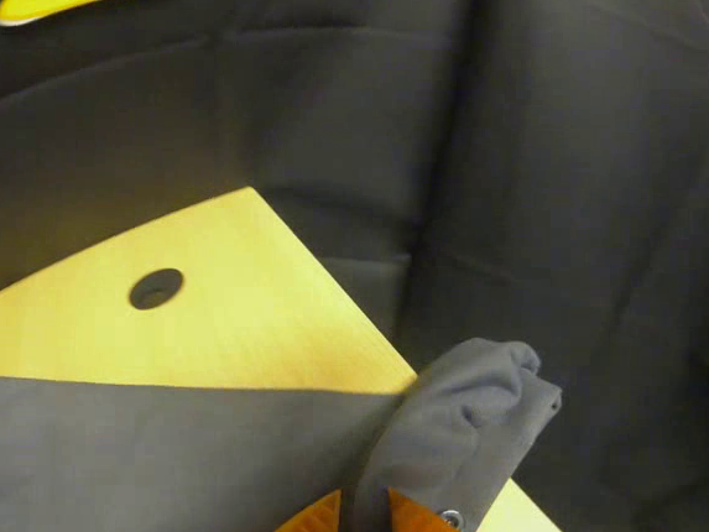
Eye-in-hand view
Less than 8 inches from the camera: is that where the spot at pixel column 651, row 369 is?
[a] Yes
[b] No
b
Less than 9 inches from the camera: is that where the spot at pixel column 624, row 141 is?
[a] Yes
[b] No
b
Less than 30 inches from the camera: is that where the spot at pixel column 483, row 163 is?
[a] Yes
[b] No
a
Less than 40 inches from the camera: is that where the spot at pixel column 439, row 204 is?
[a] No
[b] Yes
b
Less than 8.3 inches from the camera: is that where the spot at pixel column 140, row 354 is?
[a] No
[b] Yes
a
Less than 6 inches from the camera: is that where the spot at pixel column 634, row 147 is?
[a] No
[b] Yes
a
